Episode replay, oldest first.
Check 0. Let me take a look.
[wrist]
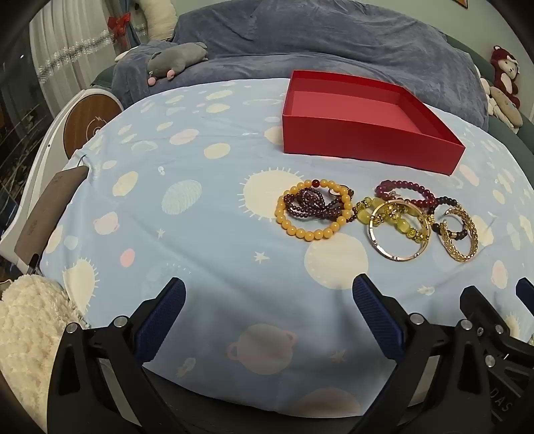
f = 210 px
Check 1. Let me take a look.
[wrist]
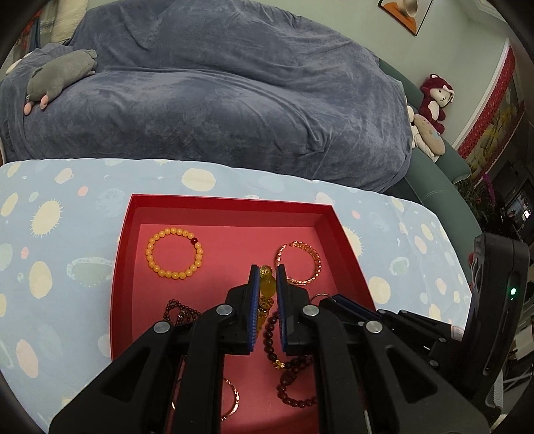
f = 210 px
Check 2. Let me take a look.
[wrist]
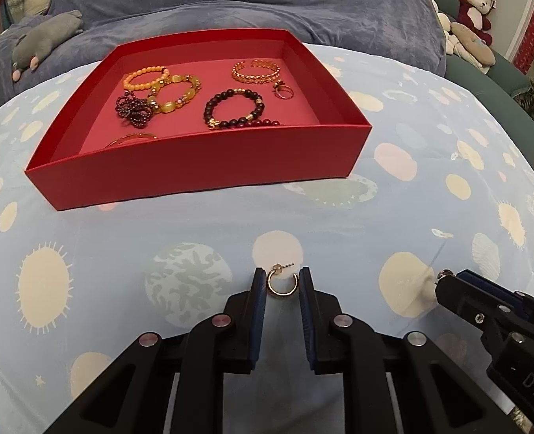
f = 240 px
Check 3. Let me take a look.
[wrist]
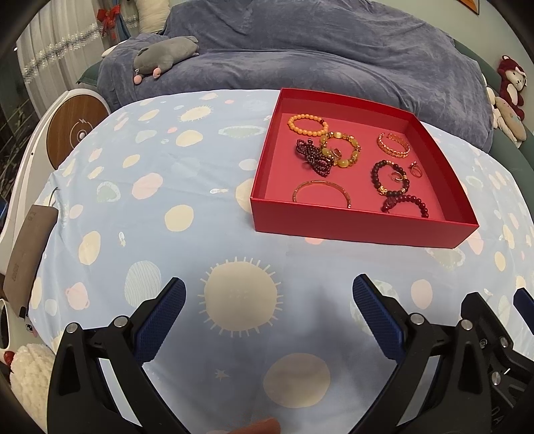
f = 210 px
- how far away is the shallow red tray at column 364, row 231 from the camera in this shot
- about 165 mm
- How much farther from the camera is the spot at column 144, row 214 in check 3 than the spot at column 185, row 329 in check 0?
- 90 mm
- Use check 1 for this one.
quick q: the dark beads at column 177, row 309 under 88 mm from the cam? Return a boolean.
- false
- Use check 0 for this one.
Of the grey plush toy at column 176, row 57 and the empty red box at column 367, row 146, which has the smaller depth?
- the empty red box
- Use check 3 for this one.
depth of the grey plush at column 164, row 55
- about 699 mm
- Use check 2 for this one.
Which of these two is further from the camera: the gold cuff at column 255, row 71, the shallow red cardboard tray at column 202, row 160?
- the gold cuff
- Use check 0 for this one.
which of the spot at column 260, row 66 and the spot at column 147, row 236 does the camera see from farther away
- the spot at column 260, row 66
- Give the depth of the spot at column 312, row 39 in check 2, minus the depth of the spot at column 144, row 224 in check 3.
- 476 mm
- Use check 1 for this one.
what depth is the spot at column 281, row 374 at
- about 156 mm
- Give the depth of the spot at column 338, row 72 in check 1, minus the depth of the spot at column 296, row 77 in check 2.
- 667 mm
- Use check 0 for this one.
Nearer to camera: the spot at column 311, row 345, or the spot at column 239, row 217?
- the spot at column 311, row 345
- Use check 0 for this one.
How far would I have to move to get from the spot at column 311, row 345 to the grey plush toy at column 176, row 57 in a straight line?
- about 1286 mm
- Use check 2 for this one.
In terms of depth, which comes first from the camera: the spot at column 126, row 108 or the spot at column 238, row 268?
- the spot at column 238, row 268
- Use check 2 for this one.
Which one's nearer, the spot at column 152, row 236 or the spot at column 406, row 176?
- the spot at column 152, row 236
